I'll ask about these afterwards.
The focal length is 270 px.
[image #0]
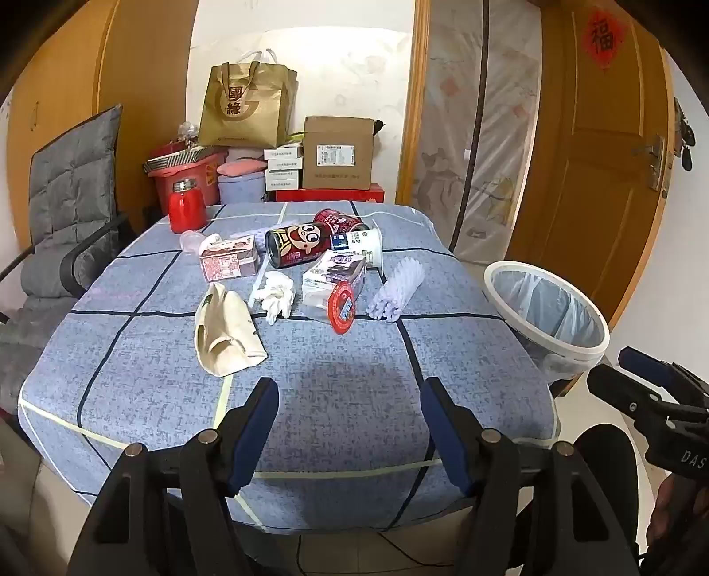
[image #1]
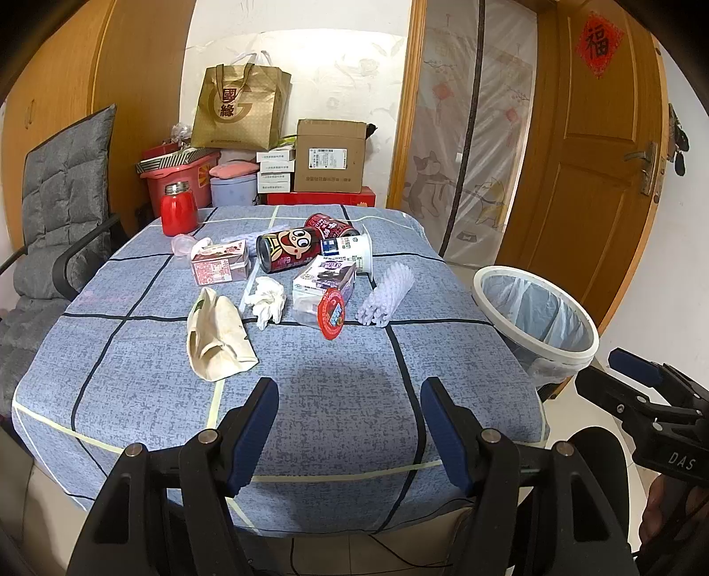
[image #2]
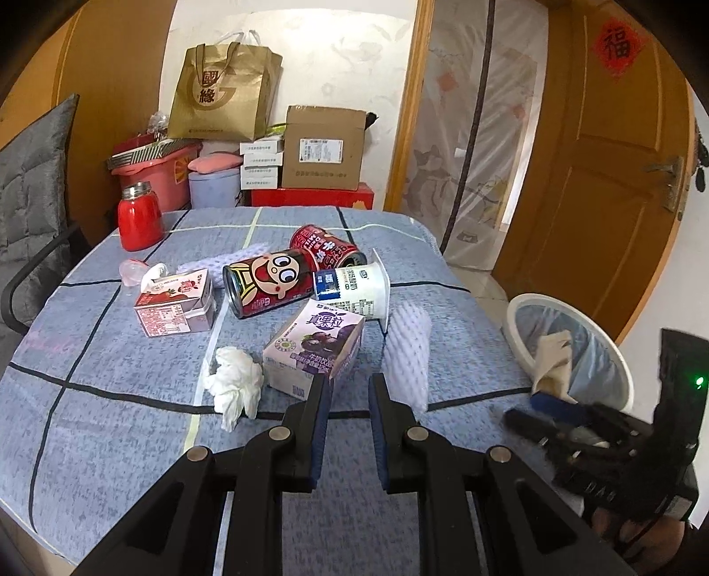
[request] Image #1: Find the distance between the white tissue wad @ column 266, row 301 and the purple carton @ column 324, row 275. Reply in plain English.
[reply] Roughly 70 millimetres.
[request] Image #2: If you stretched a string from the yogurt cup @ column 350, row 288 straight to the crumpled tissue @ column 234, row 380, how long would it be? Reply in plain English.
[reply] Looks like 121 millimetres.
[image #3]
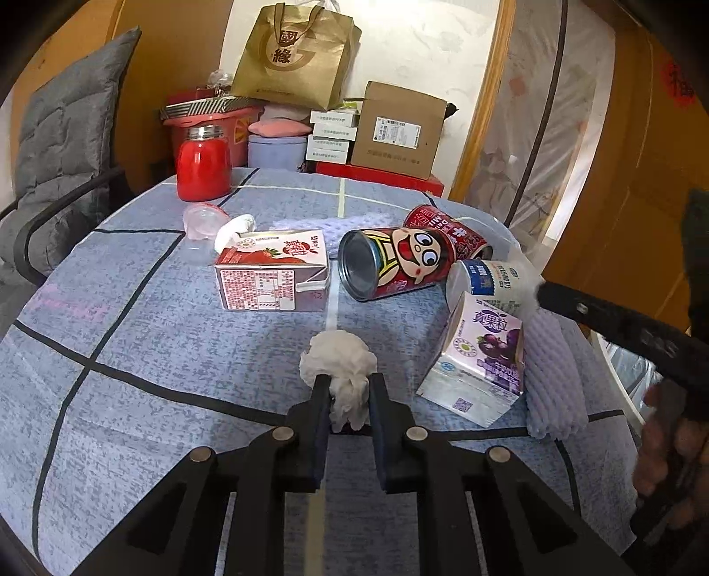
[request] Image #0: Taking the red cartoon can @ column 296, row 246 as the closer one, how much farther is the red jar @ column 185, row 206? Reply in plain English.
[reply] Approximately 97 millimetres.
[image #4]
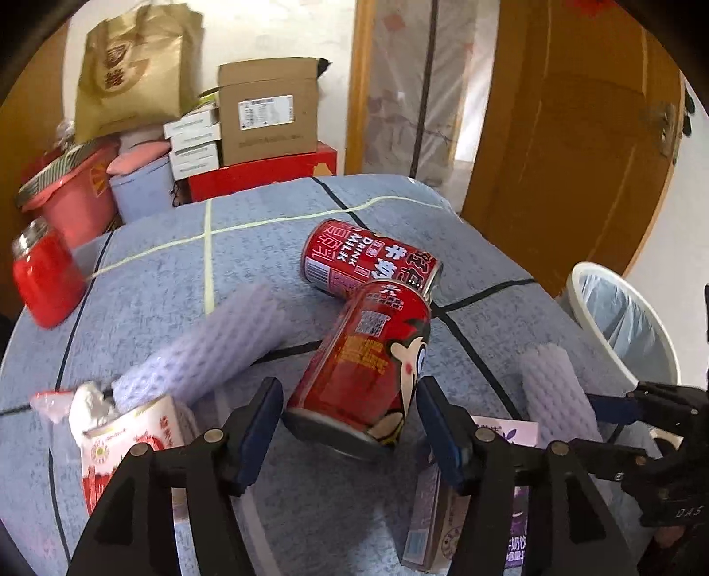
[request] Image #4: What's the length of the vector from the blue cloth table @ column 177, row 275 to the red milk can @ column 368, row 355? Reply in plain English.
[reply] approx 194 millimetres
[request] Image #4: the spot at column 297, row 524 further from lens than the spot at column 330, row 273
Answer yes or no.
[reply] no
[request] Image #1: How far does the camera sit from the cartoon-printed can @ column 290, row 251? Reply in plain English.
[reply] Maybe 340 millimetres.
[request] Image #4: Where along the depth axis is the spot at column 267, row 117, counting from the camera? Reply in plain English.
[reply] Approximately 505 millimetres.
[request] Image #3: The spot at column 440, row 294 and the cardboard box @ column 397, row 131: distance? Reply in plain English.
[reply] approx 644 millimetres
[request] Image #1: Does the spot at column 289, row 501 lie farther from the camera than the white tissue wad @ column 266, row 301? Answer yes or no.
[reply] no
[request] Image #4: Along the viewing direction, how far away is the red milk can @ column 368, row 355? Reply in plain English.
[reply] Looks like 109 millimetres.
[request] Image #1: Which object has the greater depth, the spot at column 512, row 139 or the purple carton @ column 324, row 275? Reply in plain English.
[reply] The spot at column 512, row 139 is further.
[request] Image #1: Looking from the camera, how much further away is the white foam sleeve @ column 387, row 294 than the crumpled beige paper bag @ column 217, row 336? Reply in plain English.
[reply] I'd say 50 millimetres.
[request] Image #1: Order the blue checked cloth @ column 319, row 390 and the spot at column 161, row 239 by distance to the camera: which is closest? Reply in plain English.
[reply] Going with the blue checked cloth @ column 319, row 390.
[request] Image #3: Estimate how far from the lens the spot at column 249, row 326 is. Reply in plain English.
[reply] The depth is 165 millimetres.
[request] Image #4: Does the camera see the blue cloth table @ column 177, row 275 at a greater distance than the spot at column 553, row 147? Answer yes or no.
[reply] no
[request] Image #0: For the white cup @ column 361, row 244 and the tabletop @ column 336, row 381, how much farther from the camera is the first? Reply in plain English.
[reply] About 118 millimetres further away.
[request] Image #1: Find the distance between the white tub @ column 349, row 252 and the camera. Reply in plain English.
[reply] Somewhere near 332 millimetres.
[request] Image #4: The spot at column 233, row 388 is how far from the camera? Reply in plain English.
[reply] Maybe 140 millimetres.
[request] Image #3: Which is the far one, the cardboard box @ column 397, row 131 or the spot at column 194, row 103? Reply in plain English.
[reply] The cardboard box @ column 397, row 131, it's more distant.
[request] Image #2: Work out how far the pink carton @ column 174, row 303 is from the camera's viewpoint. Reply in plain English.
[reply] I'd estimate 197 millimetres.
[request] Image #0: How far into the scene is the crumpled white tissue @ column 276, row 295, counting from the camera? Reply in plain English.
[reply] It's roughly 256 millimetres from the lens.
